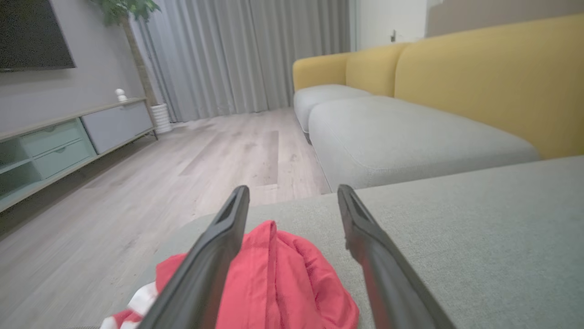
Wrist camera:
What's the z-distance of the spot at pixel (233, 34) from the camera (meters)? 3.100 meters
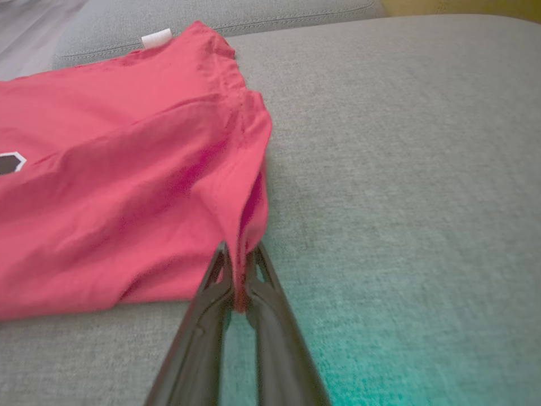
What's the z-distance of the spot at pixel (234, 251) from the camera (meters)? 0.088 meters
